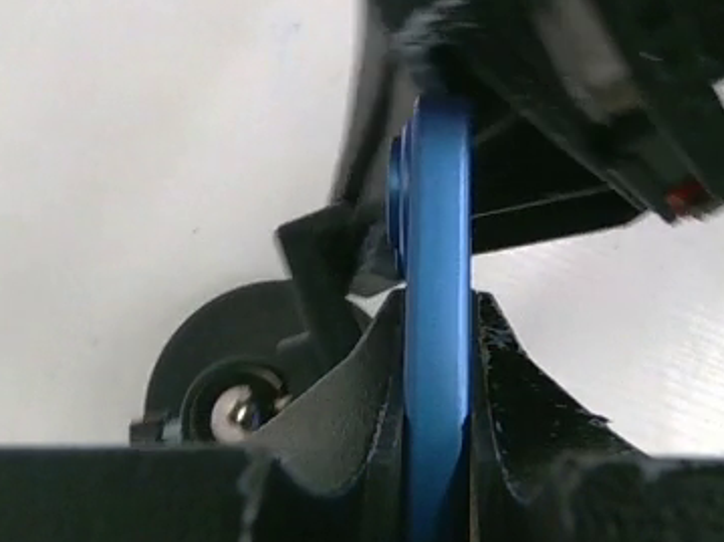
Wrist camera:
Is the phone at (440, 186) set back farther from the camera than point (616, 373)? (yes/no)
No.
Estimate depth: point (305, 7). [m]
It's 0.406m away.
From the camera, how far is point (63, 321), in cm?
That's 37.9cm.
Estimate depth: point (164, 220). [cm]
About 38.6cm from the camera.
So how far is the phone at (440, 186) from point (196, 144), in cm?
Looks like 30.8cm.
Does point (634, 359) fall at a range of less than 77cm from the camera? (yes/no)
Yes.
